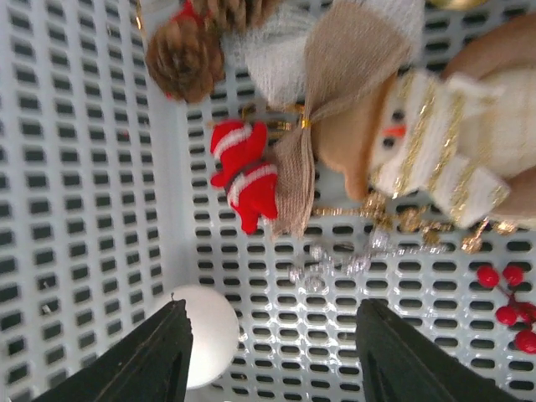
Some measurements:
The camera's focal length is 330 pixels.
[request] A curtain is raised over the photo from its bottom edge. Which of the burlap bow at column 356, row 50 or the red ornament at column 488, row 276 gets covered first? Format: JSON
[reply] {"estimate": "the red ornament"}
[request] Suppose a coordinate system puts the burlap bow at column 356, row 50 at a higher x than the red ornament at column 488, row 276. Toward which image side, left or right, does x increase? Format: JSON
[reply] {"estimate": "left"}
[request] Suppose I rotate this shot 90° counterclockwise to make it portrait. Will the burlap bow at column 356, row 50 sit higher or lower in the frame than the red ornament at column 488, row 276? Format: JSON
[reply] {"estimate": "lower"}
